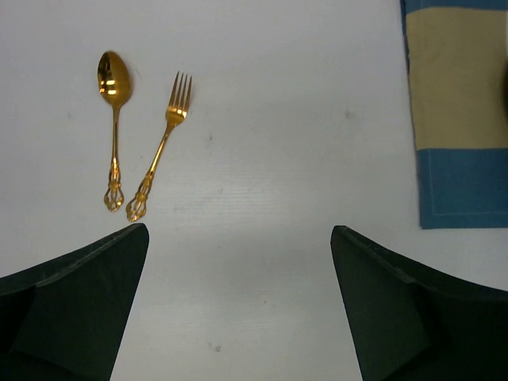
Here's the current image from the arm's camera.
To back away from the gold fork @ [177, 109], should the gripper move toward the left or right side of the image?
right

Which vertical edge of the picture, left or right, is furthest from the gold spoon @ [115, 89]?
right

